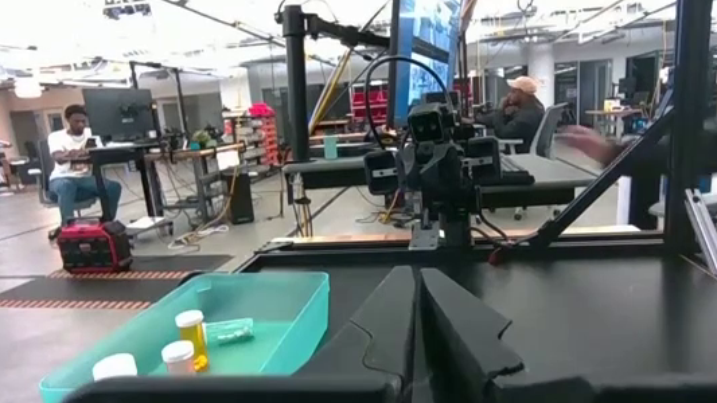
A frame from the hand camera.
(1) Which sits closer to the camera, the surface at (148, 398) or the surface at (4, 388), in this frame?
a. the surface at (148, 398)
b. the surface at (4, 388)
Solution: a
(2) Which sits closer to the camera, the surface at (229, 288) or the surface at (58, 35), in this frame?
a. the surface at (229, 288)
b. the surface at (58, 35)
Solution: a
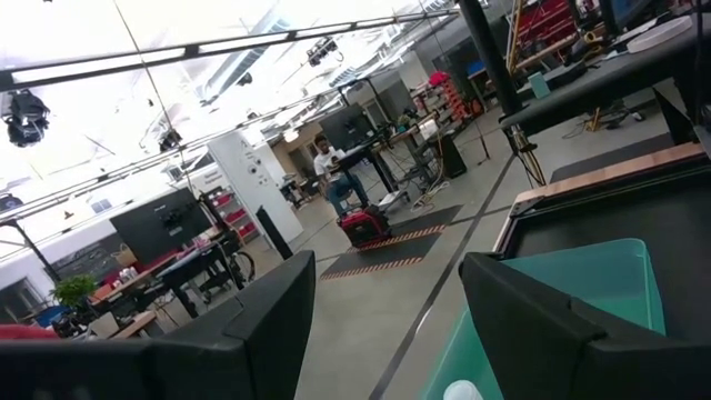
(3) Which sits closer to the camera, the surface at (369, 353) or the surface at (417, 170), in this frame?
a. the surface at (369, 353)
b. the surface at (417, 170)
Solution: a
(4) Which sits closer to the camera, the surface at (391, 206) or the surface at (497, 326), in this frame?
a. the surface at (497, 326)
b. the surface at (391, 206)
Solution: a
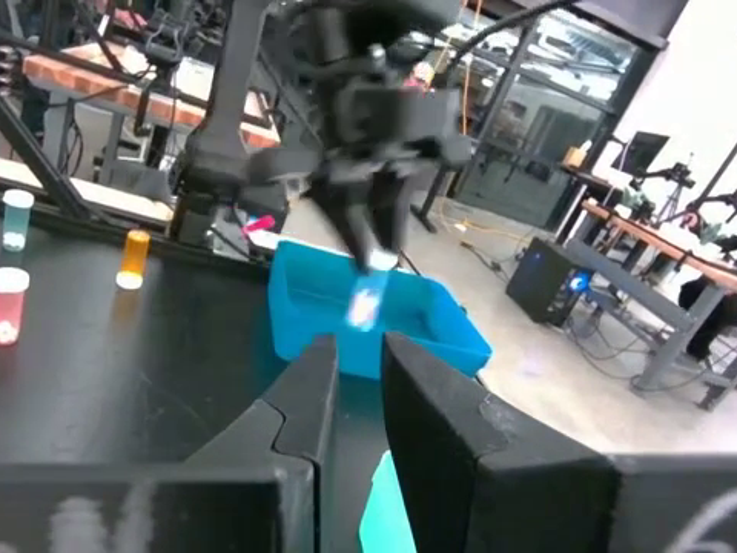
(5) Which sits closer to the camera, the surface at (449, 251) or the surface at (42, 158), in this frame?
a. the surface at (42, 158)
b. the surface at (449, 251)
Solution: a
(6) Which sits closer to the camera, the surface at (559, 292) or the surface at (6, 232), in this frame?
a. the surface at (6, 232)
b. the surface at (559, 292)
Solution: a
